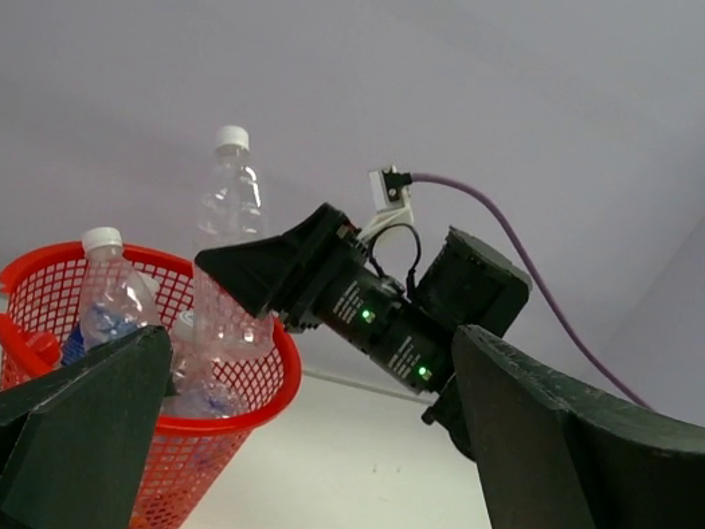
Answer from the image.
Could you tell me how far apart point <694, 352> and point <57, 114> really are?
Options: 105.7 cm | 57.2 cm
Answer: 105.7 cm
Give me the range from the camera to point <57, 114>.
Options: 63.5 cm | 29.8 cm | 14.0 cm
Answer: 63.5 cm
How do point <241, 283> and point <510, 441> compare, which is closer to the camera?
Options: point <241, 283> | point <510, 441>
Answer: point <510, 441>
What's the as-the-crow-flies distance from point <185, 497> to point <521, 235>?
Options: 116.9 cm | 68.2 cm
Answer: 68.2 cm
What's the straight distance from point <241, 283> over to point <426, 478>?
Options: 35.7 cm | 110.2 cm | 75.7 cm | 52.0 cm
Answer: 52.0 cm
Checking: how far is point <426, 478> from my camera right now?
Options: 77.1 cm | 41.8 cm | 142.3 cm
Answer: 77.1 cm
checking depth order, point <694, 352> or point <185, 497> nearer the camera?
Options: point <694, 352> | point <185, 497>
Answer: point <185, 497>
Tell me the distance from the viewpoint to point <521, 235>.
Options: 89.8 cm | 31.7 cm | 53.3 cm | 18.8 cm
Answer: 89.8 cm
